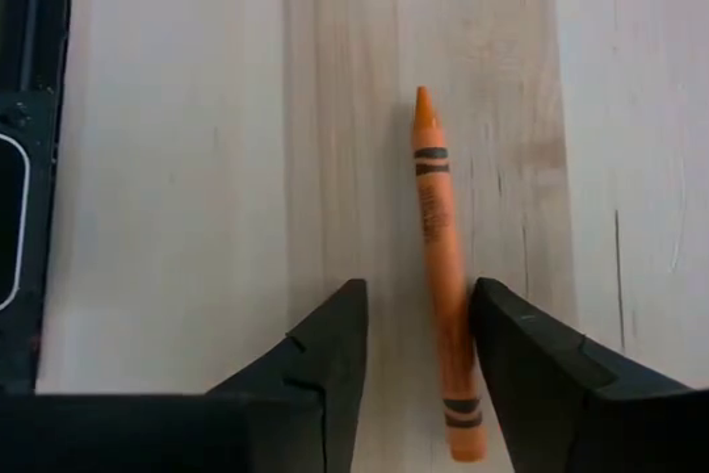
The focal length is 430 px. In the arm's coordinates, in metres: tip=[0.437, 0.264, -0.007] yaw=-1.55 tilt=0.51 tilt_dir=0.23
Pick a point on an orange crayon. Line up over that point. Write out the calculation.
Orange crayon: pixel (440, 263)
Going straight down, the gripper lands at: (431, 307)
Error right in the image ≈ 0.002 m
Error up in the image ≈ 0.010 m
Image right, in the arm's axes = (cos(yaw), sin(yaw)) = (cos(-1.55), sin(-1.55)) = (0.021, -1.000)
Image up, in the arm's axes = (-sin(yaw), cos(yaw)) = (1.000, 0.021)
Move = error right · image right + error up · image up = 0.002 · (0.021, -1.000) + 0.010 · (1.000, 0.021) = (0.010, -0.002) m
Target = tip + move = (0.437, 0.264) + (0.010, -0.002) = (0.447, 0.262) m
Distance to move = √(0.010² + (-0.002)²) = 0.010 m
Lined up before the move (within 0.02 m)? 0.010 < 0.02, so yes
